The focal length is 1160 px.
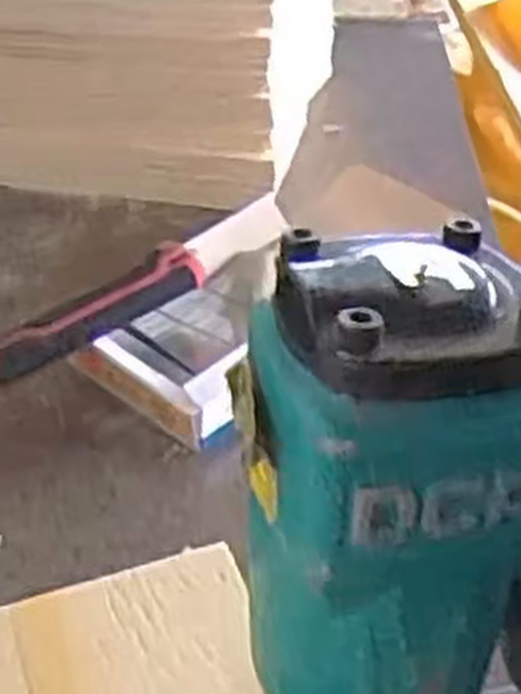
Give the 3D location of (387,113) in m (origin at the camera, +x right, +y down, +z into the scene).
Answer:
(0.115, -0.211, 1.028)

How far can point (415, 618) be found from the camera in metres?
0.230

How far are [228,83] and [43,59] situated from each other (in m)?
0.148

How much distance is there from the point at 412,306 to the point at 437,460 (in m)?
0.028

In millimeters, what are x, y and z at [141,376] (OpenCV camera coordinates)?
(-73, 17, 724)

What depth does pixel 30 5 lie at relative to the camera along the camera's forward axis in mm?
849

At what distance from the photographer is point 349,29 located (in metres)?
1.112

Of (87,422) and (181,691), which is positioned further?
(87,422)

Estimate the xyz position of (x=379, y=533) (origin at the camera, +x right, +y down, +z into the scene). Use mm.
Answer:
(22, 34, 216)

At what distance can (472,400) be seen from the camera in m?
0.211

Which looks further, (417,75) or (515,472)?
(417,75)

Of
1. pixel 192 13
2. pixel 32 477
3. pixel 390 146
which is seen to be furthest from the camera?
pixel 390 146

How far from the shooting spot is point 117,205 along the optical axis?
3.015 ft

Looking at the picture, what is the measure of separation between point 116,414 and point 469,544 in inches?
20.29

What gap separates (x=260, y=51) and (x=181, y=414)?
292mm

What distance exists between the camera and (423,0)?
1.232m

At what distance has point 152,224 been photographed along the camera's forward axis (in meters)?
0.887

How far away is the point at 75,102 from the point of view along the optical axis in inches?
34.78

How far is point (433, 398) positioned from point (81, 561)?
18.06 inches

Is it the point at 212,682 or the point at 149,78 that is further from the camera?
the point at 149,78

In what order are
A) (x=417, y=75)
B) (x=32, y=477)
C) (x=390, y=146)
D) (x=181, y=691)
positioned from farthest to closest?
(x=417, y=75)
(x=390, y=146)
(x=32, y=477)
(x=181, y=691)

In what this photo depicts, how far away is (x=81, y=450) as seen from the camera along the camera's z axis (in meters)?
0.708

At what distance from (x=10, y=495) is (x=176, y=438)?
9.9cm
